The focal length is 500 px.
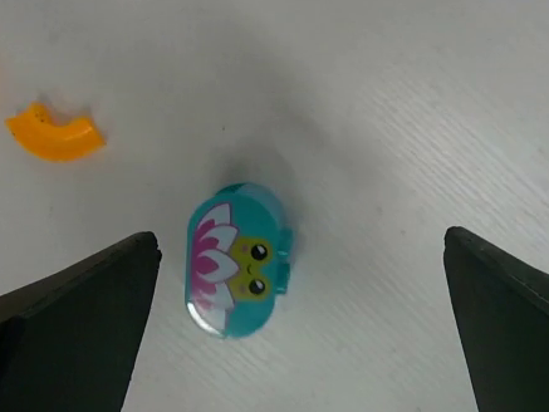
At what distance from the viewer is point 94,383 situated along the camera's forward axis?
11.3cm

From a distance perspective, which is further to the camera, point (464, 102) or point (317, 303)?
point (317, 303)

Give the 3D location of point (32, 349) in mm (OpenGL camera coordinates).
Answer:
(-41, -25, -90)

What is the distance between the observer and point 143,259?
0.143 m

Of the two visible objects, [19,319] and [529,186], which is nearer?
[19,319]

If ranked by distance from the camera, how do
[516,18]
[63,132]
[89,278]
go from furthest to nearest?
[63,132]
[516,18]
[89,278]

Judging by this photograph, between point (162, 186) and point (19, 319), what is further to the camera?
point (162, 186)

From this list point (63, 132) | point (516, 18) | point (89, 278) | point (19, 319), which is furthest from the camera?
point (63, 132)

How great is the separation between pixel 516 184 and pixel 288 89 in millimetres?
115

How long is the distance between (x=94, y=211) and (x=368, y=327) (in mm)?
143

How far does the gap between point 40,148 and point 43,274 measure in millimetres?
63

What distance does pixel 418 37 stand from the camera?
214mm

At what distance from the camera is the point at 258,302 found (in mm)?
213

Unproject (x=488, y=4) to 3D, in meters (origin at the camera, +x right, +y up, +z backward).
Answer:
(0.095, 0.090, -0.208)

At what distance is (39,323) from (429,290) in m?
0.186

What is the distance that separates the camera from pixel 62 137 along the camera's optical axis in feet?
0.775

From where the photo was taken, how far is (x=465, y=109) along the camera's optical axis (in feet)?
0.715

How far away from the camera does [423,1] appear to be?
0.211 m

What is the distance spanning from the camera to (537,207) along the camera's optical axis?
8.77 inches

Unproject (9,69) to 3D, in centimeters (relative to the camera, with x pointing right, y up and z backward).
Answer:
(-12.3, 6.4, -23.7)

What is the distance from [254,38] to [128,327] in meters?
0.143

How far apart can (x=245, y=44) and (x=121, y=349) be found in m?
0.147

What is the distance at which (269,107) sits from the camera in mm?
227
